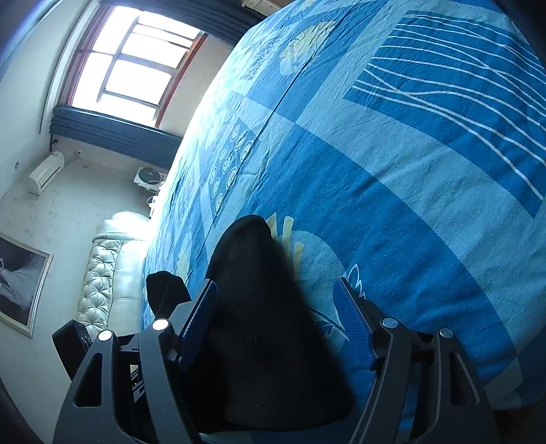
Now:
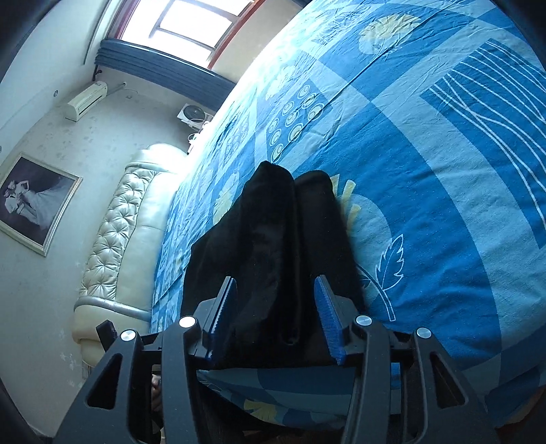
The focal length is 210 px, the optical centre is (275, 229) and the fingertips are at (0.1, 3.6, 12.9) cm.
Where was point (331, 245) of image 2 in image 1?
[277, 297]
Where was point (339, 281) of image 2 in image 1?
[300, 333]
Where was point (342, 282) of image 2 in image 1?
[304, 333]
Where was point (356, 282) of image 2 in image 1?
[317, 330]
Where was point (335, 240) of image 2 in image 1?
[283, 289]
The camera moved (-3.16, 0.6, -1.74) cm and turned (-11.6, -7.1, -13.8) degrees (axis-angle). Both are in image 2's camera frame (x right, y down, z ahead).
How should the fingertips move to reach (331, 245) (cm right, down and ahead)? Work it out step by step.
Match in image 1: (277, 297)
Lens distortion: small
With the camera's turn undone = (277, 297) rotated by (11.6, 7.1, 13.8) degrees = (292, 255)
Disparity in x = 292 - 331 = -39 px
Pixels from centre = 292 - 275 = 17 px
Depth = (focal length * move right - pixels from centre * move ahead) / disparity = (210 * (-3.16) - 17 * (-1.74)) / (-39) = (-663.6 - (-29.58)) / (-39) = -634.02 / (-39) = 16.3 cm
Right of the camera = (x - centre x) * depth / focal length = (331 - 275) * 16.3 / 210 = 4.3 cm
Down from the camera = (y - centre y) * depth / focal length = (245 - 229) * 16.3 / 210 = 1.2 cm
From the fingertips = (right, down, depth) - fingertips = (4.3, 1.2, 16.3) - (0.1, 3.6, 12.9) = (4.2, -2.4, 3.4) cm
Between the fingers? no
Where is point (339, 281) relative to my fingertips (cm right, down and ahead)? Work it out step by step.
Match in image 1: (300, 333)
Lens distortion: too large to triangulate
Depth ≈ 14.0 cm
Right of the camera ≈ 4.5 cm
Down from the camera ≈ 3.7 cm
From the fingertips = (right, down, depth) - fingertips = (4.5, 3.7, 14.0) - (0.1, 3.6, 12.9) = (4.4, 0.1, 1.1) cm
Between the fingers? maybe
